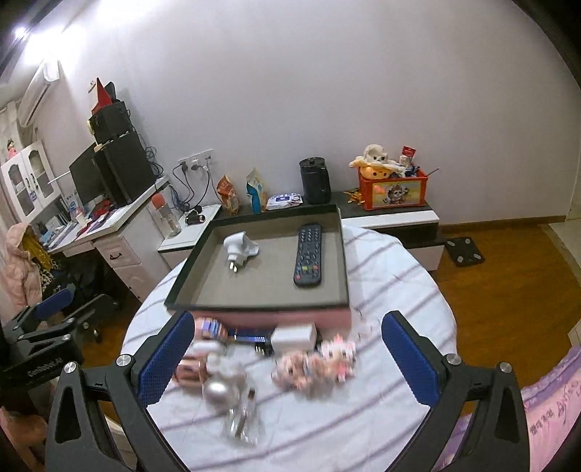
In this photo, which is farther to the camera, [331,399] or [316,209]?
[316,209]

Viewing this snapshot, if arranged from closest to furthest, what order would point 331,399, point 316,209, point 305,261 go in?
point 331,399 < point 305,261 < point 316,209

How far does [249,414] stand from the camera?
0.671 feet

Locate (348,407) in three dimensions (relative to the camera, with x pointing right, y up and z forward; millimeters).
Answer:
(67, -191, 193)

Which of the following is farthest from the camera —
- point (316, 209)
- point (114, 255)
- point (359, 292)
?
point (114, 255)

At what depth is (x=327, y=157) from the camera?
1150 millimetres

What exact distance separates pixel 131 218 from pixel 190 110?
0.665 meters

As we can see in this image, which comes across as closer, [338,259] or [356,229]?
[338,259]

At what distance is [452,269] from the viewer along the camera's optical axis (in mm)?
1103

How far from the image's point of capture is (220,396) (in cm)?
20.3

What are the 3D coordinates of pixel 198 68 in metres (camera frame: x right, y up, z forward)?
(-0.474, 0.894, 0.863)

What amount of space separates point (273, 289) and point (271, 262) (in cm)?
6.8

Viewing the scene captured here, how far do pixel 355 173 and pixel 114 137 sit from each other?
1.360 m

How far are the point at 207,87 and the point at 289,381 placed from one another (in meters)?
1.271

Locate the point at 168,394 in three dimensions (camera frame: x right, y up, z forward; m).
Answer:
(-0.177, -0.227, 0.229)

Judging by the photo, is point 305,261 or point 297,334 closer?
point 297,334

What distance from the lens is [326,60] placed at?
83.6 cm

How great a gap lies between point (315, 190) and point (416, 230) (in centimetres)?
53.5

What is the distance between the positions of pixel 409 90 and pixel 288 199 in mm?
914

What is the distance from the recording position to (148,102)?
0.958m

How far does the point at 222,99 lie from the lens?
983mm

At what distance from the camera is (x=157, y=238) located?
3.723ft

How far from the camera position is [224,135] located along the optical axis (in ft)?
3.637
